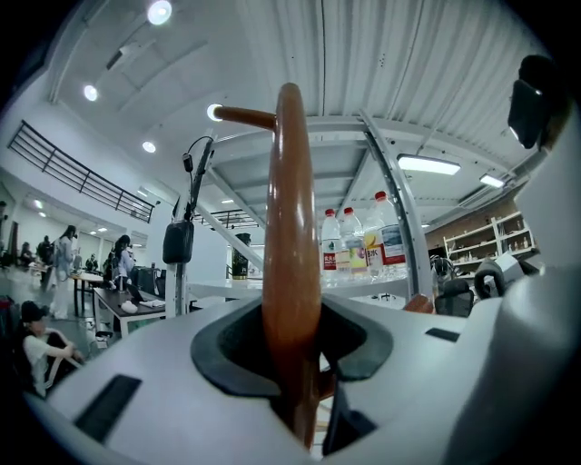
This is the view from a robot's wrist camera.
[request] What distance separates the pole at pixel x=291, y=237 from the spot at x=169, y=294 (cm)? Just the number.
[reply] 41.1
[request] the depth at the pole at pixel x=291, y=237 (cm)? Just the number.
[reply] 9.1
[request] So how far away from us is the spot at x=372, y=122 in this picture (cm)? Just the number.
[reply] 33.0
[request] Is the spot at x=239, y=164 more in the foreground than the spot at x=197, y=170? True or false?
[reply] false
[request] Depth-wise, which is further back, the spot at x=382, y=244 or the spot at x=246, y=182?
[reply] spot at x=246, y=182
